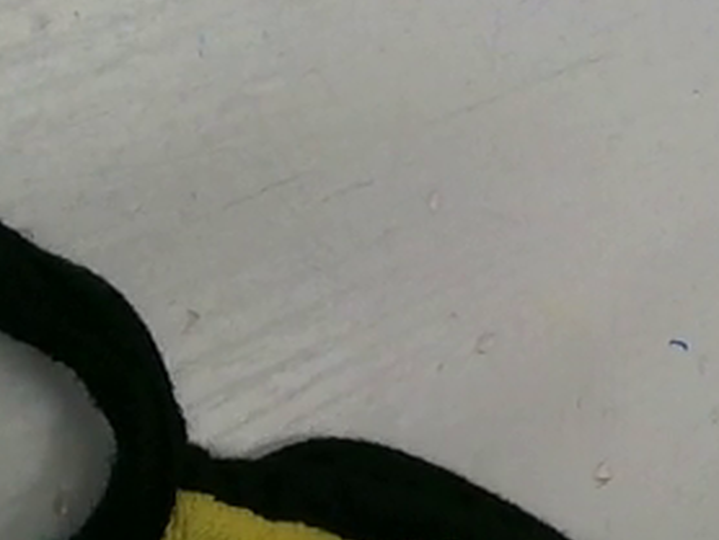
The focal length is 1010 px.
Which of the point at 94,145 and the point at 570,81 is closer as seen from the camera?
the point at 94,145

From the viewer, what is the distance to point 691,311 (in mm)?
190

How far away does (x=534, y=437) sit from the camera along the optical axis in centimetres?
16.9

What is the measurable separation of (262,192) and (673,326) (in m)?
0.09

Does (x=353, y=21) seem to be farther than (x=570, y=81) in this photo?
No

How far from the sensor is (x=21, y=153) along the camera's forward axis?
0.13 meters

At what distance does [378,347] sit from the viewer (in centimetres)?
15.5

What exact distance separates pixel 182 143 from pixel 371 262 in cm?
3.3

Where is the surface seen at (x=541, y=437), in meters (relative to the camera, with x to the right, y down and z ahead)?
(0.031, 0.029, 0.170)

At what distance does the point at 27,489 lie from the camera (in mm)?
129

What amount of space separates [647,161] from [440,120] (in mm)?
47

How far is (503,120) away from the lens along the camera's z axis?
17.0cm

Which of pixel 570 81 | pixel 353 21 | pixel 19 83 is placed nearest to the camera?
pixel 19 83

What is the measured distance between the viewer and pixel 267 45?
15.0 centimetres

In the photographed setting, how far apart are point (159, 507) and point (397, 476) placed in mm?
38

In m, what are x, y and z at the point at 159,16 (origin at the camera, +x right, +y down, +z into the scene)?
(-0.026, -0.033, 0.142)

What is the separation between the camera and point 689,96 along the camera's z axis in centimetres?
19.3

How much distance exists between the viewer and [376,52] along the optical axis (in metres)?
0.16

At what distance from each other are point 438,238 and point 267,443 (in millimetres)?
43

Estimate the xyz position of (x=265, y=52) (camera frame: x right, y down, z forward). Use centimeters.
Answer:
(-1.3, -3.0, 14.9)

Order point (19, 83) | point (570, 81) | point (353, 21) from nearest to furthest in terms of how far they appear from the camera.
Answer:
1. point (19, 83)
2. point (353, 21)
3. point (570, 81)

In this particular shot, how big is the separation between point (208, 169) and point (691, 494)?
0.366 ft
